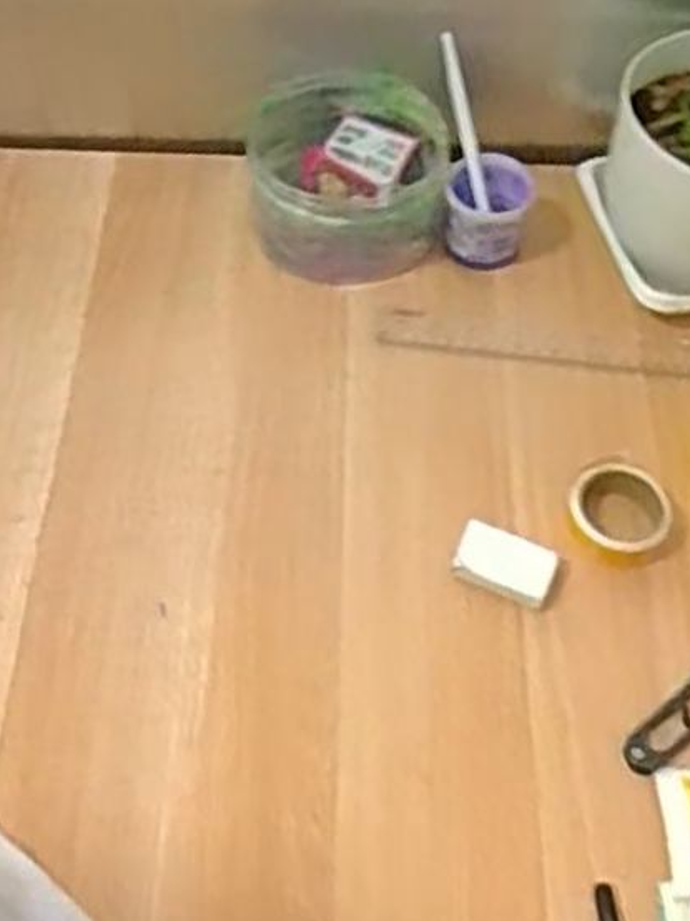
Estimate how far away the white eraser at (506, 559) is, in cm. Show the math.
Edges: (456, 543), (555, 584)
Actual size ≈ 5.2 cm
Size in pixels = sqrt((555 - 456)^2 + (584 - 543)^2) = 107 px
Focal length ≈ 1190 px
Depth = focal length * actual size / size in pixels = 1190 * 5.2 / 107 = 57.8 cm
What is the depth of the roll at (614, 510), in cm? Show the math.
Edges: (567, 510), (674, 510)
Actual size ≈ 5.4 cm
Size in pixels = 674 - 567 = 107 px
Depth = focal length * actual size / size in pixels = 1190 * 5.4 / 107 = 60.1 cm
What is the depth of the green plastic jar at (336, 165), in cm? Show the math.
Edges: (348, 73), (348, 284)
Actual size ≈ 12.7 cm
Size in pixels = 284 - 73 = 211 px
Depth = focal length * actual size / size in pixels = 1190 * 12.7 / 211 = 71.6 cm
